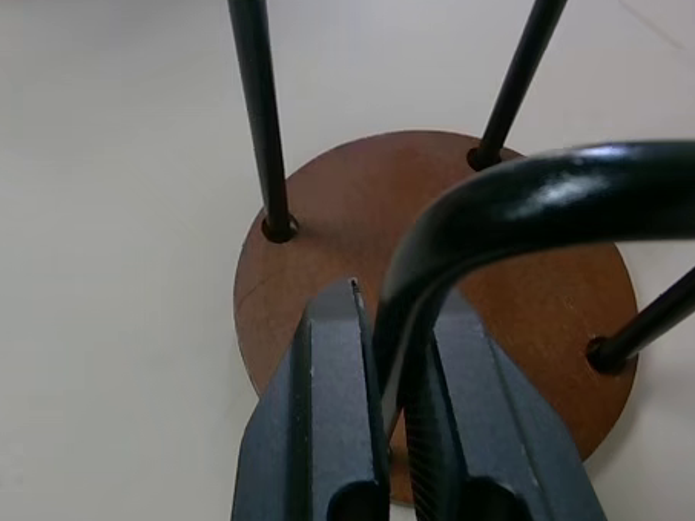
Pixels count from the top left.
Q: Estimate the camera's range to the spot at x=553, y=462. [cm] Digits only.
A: 6.5
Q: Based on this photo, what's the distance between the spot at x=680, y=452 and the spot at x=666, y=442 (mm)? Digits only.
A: 4
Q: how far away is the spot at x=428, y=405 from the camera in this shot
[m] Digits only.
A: 0.072
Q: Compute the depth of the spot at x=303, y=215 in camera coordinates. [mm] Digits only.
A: 169
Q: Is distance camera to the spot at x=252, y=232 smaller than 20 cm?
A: yes
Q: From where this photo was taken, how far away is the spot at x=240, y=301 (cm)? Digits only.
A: 15.9
